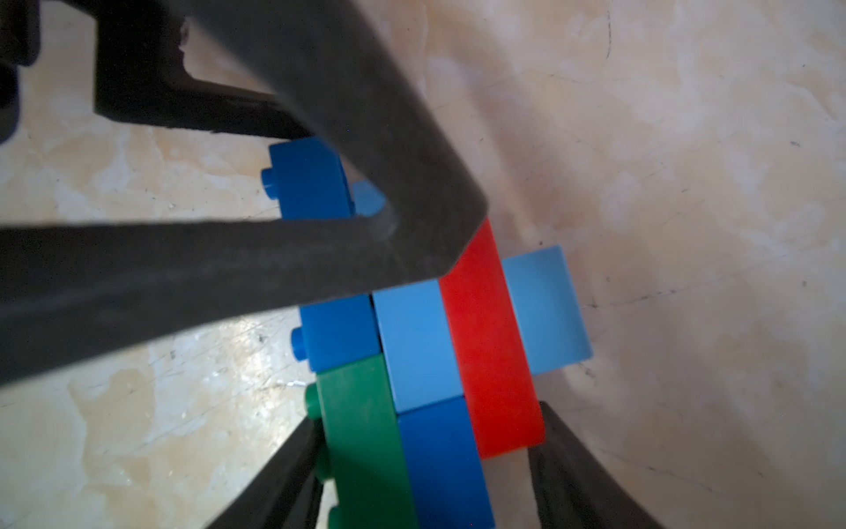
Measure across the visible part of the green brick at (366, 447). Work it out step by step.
True size ~ 1.9 cm
Edges: (329, 454), (400, 441)
Size in the image = sqrt((400 - 329)**2 + (454 - 441)**2) = 72 px
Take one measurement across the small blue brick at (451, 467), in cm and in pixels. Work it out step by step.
True size ~ 1.9 cm
Edges: (409, 477), (480, 461)
Size in the image = sqrt((480 - 409)**2 + (477 - 461)**2) = 73 px
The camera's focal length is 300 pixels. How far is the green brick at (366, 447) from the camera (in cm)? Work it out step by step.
Distance from the camera = focal length * true size / size in the image = 300 * 1.9 / 72 = 7.9 cm
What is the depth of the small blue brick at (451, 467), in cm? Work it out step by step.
Distance from the camera = focal length * true size / size in the image = 300 * 1.9 / 73 = 7.8 cm
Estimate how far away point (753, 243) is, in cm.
12.2
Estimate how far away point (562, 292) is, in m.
0.087
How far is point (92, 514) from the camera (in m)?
0.104
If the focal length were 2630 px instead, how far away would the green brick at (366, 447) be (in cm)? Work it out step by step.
Distance from the camera = focal length * true size / size in the image = 2630 * 1.9 / 72 = 69.4 cm
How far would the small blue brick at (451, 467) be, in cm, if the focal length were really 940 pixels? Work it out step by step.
Distance from the camera = focal length * true size / size in the image = 940 * 1.9 / 73 = 24.5 cm
